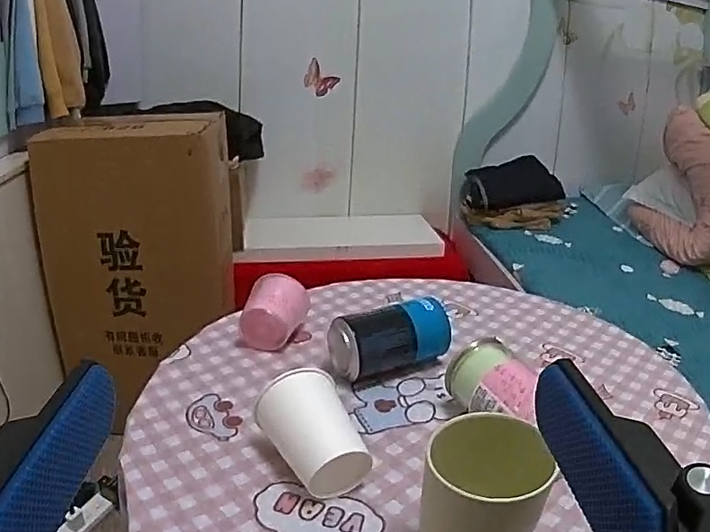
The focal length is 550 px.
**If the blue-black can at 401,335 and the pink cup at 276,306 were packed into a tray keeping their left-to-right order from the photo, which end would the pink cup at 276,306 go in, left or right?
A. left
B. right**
A

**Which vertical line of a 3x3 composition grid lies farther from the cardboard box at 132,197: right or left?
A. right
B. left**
A

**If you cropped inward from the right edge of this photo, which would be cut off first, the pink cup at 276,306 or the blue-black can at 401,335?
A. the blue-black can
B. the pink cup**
A

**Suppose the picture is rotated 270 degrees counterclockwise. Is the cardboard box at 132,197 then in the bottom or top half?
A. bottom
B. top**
B

